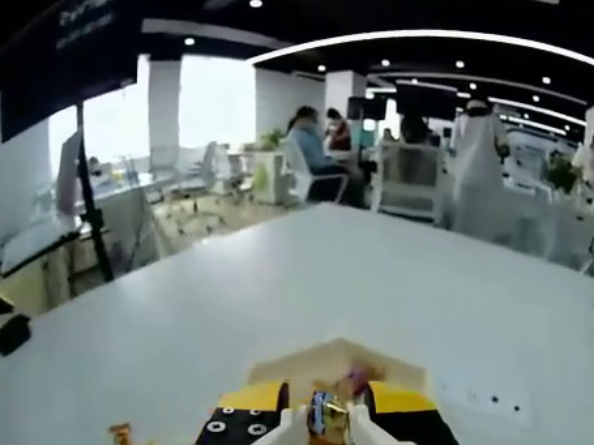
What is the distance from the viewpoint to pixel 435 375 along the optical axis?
0.270 metres

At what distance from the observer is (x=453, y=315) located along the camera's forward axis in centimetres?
38.2

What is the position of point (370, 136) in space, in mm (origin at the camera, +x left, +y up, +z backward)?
(-989, 1227, -3658)

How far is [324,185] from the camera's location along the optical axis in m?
2.226

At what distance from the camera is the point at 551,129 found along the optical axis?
3778 millimetres

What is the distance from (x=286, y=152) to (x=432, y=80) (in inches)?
195.27

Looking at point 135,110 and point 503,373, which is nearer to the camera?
point 503,373

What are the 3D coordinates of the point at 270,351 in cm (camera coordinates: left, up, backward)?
(3.7, -16.7, -33.3)

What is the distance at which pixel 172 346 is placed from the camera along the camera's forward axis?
13.19 inches

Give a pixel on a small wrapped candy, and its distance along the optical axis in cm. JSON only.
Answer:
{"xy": [324, 415], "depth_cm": 9.9}

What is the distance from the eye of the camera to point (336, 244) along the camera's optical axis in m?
0.673

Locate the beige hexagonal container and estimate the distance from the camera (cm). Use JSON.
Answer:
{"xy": [297, 363], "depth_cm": 28.4}

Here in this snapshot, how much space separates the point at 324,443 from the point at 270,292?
1.257ft

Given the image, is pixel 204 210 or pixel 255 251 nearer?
pixel 255 251

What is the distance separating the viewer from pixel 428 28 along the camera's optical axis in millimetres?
2700

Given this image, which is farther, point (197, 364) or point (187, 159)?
point (187, 159)

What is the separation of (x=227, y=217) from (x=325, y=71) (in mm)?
4579

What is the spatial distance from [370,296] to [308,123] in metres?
2.129

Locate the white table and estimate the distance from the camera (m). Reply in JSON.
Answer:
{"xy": [533, 337], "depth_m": 0.296}

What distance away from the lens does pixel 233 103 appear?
5.031m
